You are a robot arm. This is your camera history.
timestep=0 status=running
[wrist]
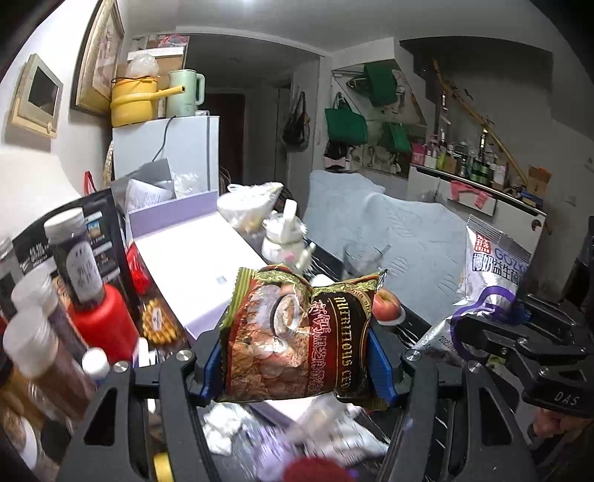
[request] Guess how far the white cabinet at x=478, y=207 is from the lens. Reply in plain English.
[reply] Relative to the camera, the white cabinet at x=478, y=207 sits at a depth of 1110 mm.
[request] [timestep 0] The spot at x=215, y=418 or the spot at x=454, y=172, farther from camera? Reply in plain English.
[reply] Seen from the camera, of the spot at x=215, y=418 and the spot at x=454, y=172 the further one is the spot at x=454, y=172.
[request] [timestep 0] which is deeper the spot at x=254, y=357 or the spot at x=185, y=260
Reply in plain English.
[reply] Between the spot at x=185, y=260 and the spot at x=254, y=357, the one that lies farther from the camera is the spot at x=185, y=260.
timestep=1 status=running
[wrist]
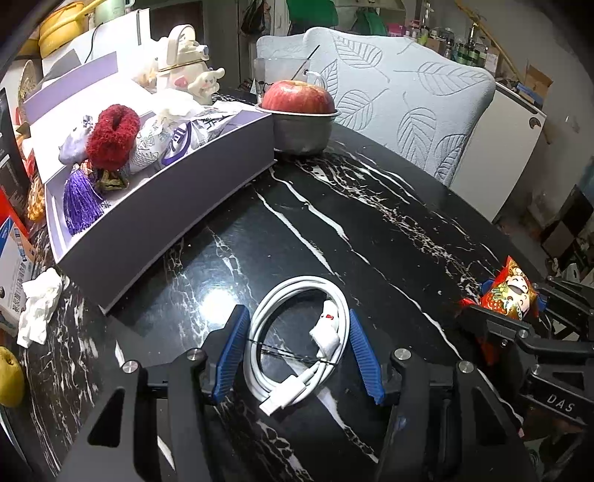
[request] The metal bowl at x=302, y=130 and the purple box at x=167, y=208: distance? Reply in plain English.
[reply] The direct distance between the metal bowl at x=302, y=130 and the purple box at x=167, y=208 works out to 149 mm.
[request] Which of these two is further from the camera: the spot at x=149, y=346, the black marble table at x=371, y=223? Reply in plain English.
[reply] Of the pair the spot at x=149, y=346 and the black marble table at x=371, y=223, the one farther out is the black marble table at x=371, y=223.
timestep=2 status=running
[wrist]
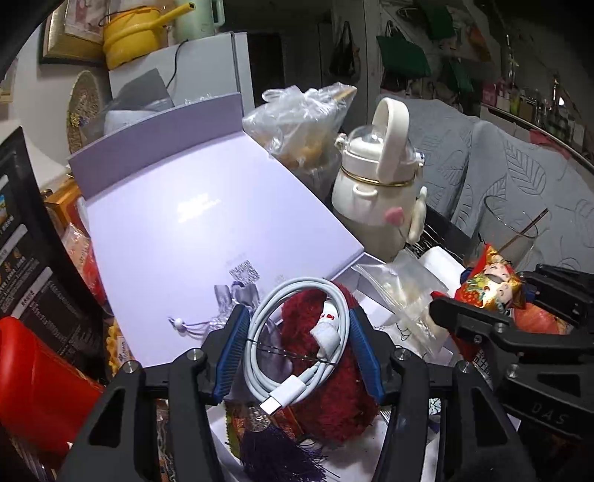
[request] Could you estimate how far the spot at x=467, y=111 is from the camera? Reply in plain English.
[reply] In camera coordinates, the spot at x=467, y=111 has a depth of 1501 mm.
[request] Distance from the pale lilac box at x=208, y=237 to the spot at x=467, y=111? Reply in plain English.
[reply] Measured in 3D, the distance from the spot at x=467, y=111 to the pale lilac box at x=208, y=237 is 2668 mm.
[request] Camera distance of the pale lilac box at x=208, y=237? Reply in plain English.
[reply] The photo places the pale lilac box at x=208, y=237 at a depth of 185 mm.
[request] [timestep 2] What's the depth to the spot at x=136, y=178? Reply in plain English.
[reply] The depth of the spot at x=136, y=178 is 195 mm.
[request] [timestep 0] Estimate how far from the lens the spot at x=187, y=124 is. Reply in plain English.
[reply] Looking through the camera, the spot at x=187, y=124 is about 816 mm away.
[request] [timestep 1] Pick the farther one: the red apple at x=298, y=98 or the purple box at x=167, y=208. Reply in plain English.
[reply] In terms of distance to the camera, between the red apple at x=298, y=98 and the purple box at x=167, y=208 the larger belongs to the red apple.
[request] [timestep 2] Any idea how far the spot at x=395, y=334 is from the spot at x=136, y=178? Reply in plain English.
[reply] The spot at x=395, y=334 and the spot at x=136, y=178 are 288 mm apart.
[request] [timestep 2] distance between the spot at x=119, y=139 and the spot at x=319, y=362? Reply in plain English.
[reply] The spot at x=319, y=362 lies at a distance from the spot at x=119, y=139 of about 270 mm.
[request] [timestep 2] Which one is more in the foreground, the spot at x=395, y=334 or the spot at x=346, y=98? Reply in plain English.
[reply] Comparing the spot at x=395, y=334 with the spot at x=346, y=98, the nearer to the camera is the spot at x=395, y=334.
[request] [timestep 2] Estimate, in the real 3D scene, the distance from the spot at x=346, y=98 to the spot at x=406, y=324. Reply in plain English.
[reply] Going straight from the spot at x=346, y=98 to the spot at x=406, y=324 covers 314 mm.
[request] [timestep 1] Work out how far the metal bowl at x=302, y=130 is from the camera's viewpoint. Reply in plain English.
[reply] Relative to the camera, the metal bowl at x=302, y=130 sits at a depth of 207 mm.
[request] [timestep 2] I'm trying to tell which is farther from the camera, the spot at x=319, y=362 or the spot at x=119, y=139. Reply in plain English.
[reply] In terms of distance to the camera, between the spot at x=319, y=362 and the spot at x=119, y=139 the larger belongs to the spot at x=119, y=139.
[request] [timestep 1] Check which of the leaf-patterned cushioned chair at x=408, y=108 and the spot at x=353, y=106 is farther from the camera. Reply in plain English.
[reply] Of the leaf-patterned cushioned chair at x=408, y=108 and the spot at x=353, y=106, the one sitting further away is the spot at x=353, y=106.
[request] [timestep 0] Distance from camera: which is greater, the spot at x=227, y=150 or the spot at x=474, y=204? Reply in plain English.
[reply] Depth comparison of the spot at x=227, y=150 and the spot at x=474, y=204: the farther is the spot at x=227, y=150.
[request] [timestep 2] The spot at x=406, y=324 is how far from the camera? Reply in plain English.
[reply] Relative to the camera, the spot at x=406, y=324 sits at a depth of 147 mm.
